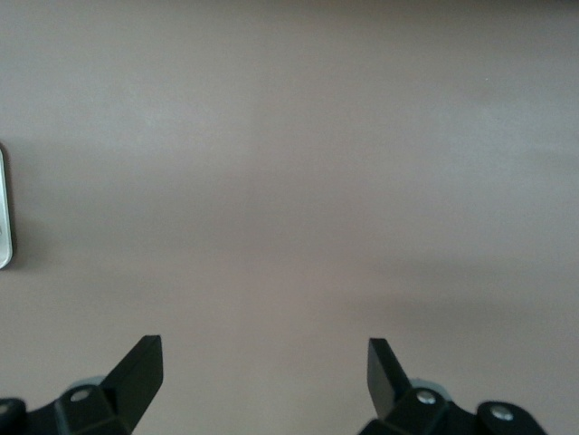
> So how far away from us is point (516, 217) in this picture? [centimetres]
It's about 56.1 centimetres away.
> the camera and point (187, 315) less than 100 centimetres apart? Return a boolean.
true
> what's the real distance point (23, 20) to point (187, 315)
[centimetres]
Close to 52.7 centimetres.
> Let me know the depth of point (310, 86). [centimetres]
Somewhere near 54.1 centimetres.
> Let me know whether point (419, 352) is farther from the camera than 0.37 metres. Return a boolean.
true
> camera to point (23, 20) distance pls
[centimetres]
Depth: 53.5 centimetres.
